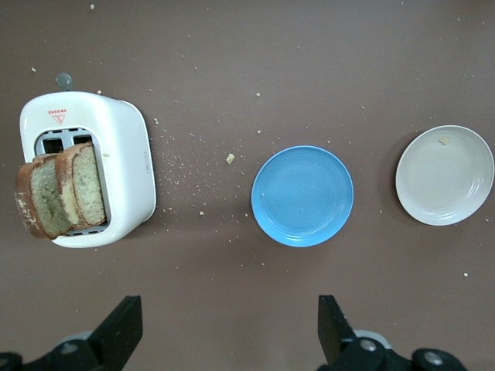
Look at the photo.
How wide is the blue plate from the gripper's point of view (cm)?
19.8
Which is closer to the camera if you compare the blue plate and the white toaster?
white toaster
